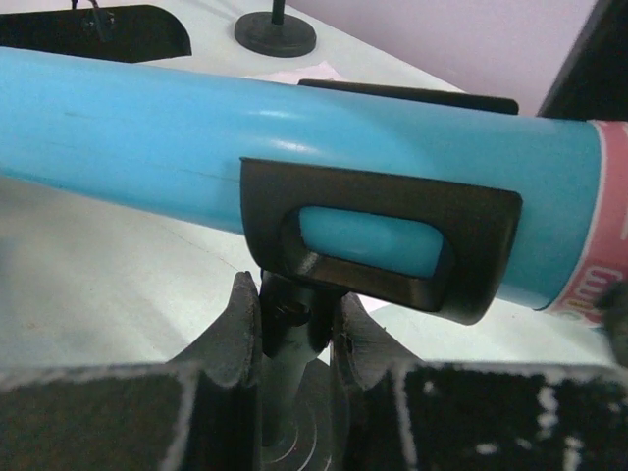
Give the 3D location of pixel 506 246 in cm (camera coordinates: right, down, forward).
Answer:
(2.9, 0.2, 6.3)

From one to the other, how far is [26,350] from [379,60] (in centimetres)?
53.5

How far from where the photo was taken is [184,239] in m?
0.32

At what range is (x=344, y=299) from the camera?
0.372ft

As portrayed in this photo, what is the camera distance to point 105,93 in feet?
0.28

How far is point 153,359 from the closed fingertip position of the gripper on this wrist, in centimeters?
15.2

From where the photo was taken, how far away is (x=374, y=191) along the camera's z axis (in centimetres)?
6.7

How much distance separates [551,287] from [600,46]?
54 millimetres

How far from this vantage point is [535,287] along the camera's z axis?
2.75 inches

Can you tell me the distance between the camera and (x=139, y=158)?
0.269ft

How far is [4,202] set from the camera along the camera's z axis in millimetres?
315

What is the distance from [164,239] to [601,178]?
0.977ft

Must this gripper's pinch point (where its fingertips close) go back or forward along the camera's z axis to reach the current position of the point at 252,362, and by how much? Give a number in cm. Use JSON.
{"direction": "back", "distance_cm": 6.9}

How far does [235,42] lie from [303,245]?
21.83 inches

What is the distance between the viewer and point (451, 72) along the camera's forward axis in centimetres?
60.5

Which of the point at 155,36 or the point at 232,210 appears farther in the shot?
the point at 155,36

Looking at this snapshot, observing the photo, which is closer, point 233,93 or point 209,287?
point 233,93

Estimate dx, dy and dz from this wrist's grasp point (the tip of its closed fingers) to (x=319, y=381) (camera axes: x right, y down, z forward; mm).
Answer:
(5, 71, 107)

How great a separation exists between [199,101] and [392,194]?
4.2cm

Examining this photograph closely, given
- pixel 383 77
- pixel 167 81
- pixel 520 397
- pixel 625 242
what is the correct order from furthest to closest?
pixel 383 77 > pixel 167 81 > pixel 625 242 > pixel 520 397

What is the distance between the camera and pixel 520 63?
0.55m

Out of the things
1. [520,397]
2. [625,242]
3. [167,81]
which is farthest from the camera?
[167,81]

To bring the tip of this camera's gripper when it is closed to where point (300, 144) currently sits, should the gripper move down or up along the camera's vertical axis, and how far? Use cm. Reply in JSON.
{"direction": "up", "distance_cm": 3.4}

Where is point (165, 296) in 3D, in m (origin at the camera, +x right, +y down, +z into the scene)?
(-0.101, 0.042, 0.284)

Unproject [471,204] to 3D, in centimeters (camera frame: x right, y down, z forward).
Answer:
(2.3, -0.5, 6.3)

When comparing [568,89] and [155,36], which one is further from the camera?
[155,36]

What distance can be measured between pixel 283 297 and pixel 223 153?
0.124ft
